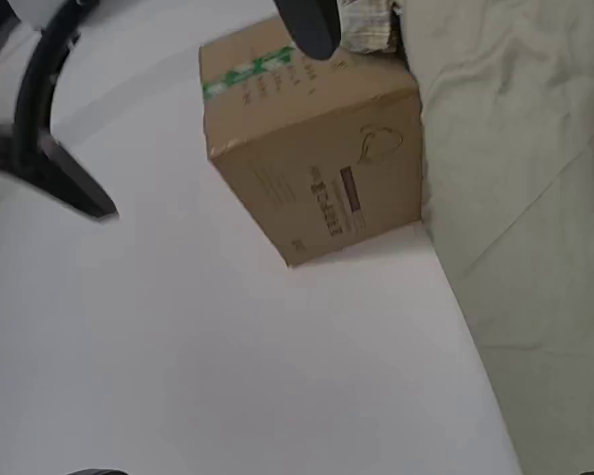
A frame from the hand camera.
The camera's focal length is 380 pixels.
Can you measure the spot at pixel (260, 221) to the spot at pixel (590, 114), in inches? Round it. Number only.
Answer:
36
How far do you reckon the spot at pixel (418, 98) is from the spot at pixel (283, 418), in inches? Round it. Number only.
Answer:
38
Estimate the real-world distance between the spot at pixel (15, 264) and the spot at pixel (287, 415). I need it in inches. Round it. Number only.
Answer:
70
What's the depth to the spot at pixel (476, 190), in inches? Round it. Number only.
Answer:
25
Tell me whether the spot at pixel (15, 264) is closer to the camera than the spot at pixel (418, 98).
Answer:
no
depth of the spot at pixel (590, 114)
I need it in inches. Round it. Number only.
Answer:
10
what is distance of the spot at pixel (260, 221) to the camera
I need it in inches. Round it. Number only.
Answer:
43
